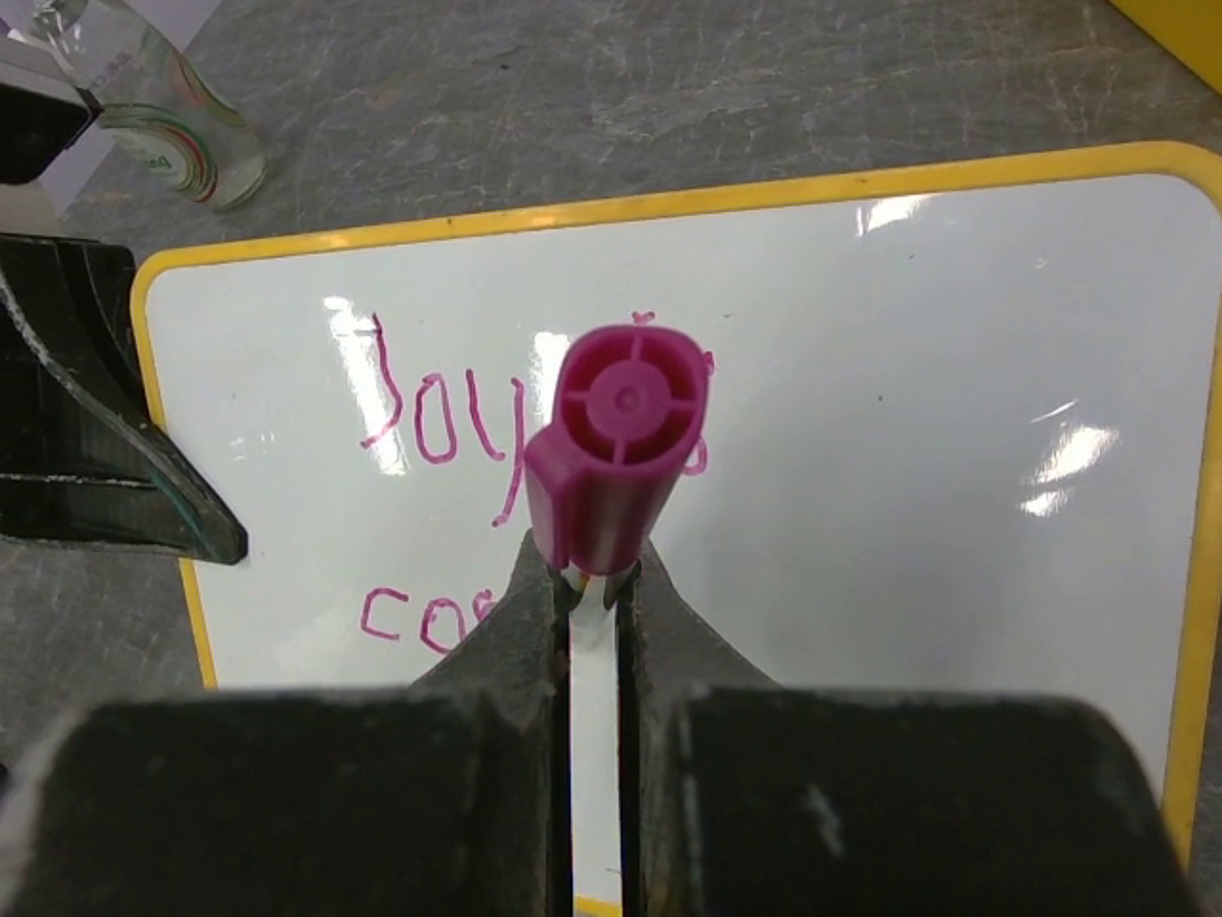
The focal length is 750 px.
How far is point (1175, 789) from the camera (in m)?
0.166
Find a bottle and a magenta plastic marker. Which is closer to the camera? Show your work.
Bottle: pixel (163, 113), depth ~ 43.6 cm
Magenta plastic marker: pixel (604, 467), depth ~ 6.3 cm
Depths: 6.3 < 43.6
Closer to the camera: magenta plastic marker
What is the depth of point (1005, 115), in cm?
32.5
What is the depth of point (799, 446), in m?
0.178
